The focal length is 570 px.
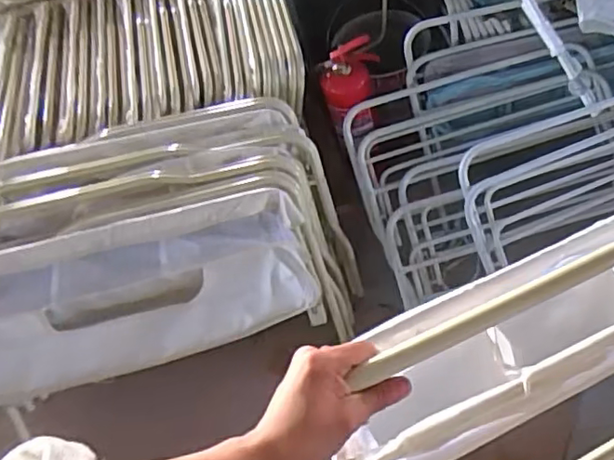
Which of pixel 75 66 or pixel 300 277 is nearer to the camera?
pixel 300 277

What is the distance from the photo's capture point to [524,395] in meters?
0.66

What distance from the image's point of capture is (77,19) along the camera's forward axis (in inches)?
79.21

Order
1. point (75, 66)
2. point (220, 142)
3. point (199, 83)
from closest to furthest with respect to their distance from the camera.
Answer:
point (220, 142)
point (199, 83)
point (75, 66)

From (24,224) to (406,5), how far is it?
118.1 centimetres

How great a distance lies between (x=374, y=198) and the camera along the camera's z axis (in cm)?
149.6

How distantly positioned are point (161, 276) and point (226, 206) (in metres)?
0.18

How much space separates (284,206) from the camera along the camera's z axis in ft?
4.25

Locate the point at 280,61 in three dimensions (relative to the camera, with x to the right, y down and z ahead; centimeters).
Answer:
(-7.3, -47.5, 162.1)

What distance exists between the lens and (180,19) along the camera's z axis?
1820mm

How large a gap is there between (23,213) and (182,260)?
410 mm

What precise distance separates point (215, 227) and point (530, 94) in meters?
0.87

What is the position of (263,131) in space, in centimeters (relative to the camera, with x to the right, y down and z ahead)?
(-9.9, -24.2, 142.8)

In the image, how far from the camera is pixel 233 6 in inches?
73.51

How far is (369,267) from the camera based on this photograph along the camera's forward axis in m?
1.62

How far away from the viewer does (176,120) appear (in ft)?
4.88

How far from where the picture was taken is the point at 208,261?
1.28 m

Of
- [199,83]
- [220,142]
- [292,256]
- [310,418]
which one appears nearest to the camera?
[310,418]

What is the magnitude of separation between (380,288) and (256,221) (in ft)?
1.51

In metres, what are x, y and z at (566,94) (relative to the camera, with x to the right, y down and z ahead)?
(0.705, -0.368, 1.435)

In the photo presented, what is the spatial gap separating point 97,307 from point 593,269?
43.02 inches

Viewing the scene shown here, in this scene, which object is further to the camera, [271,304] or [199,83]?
[199,83]

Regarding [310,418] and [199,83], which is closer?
[310,418]
